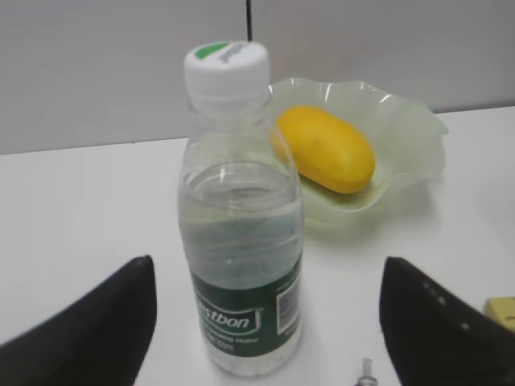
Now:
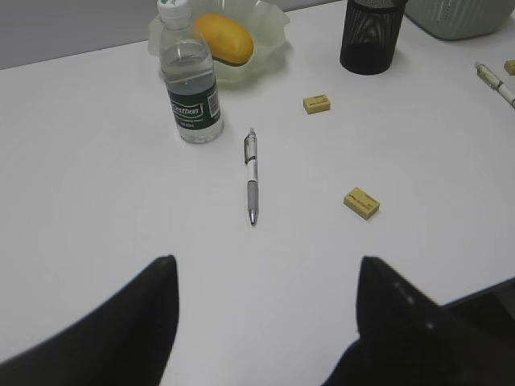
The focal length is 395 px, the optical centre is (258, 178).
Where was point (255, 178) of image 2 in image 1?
out of view
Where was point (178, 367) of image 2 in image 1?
out of view
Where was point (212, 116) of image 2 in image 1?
[281, 331]
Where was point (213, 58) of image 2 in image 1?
[299, 177]
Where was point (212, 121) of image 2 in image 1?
[277, 342]
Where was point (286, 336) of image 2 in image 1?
out of view
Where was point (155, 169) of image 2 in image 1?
out of view
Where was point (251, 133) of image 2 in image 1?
[366, 377]
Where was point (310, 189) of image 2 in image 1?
out of view
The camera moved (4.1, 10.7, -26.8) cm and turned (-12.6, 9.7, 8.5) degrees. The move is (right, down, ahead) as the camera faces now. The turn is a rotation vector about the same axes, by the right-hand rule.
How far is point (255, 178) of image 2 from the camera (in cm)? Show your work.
In image 1: out of view, so can't triangulate
Depth ≈ 45.5 cm
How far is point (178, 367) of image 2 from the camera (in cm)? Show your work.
In image 1: out of view, so can't triangulate
Depth ≈ 33.2 cm
